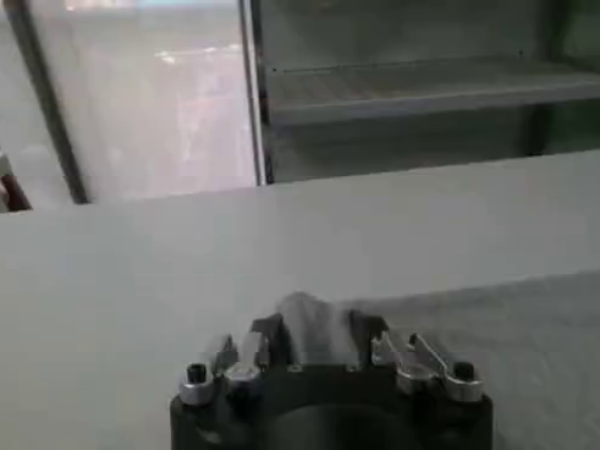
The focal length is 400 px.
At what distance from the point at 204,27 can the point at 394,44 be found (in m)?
0.624

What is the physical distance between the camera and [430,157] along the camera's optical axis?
1.409m

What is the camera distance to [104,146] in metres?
1.504

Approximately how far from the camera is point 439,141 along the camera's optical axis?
1398mm

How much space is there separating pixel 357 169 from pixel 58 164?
113.0cm

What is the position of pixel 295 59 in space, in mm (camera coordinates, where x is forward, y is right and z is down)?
(1218, -15, -498)

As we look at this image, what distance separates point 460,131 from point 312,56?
0.571m

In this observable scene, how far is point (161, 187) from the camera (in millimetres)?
1609

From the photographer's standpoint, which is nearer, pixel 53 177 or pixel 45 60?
pixel 45 60

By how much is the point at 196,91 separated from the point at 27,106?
596 mm

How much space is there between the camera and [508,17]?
49.50 inches

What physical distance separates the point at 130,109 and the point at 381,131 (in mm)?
898

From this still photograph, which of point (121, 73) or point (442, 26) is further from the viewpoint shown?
point (121, 73)

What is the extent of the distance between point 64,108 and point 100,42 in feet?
0.902

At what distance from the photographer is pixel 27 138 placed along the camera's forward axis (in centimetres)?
145.9

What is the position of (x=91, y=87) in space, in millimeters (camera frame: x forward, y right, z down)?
(1394, -730, -480)

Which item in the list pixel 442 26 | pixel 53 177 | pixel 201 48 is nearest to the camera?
pixel 442 26

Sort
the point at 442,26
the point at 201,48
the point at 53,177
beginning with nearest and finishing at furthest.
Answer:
the point at 442,26 → the point at 201,48 → the point at 53,177

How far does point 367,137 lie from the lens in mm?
1354

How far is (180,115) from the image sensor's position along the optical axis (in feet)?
4.853

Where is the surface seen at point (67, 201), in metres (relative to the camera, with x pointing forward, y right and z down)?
(1.599, -0.934, -0.096)

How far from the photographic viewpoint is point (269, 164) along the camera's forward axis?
0.866 meters

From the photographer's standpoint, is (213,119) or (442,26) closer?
(442,26)
